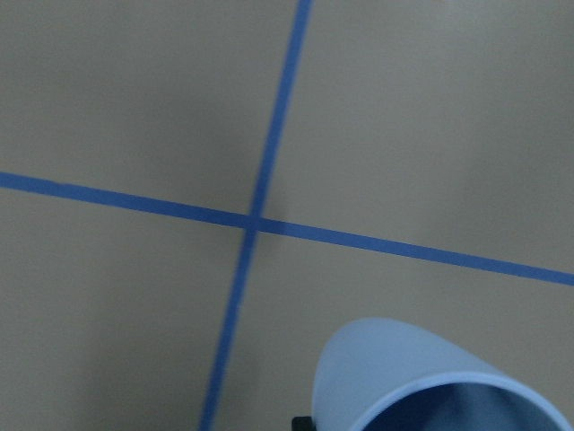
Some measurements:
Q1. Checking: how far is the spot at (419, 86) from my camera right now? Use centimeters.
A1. 31.0 cm

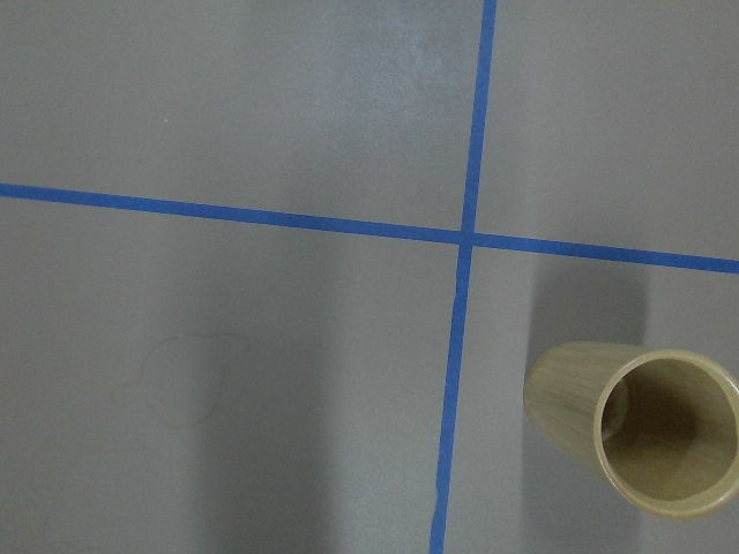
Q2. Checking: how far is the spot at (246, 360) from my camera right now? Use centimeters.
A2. 39.2 cm

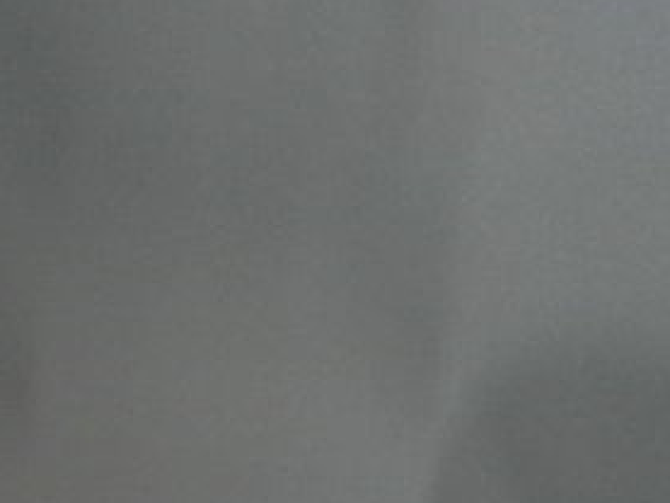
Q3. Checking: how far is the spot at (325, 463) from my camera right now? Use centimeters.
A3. 26.5 cm

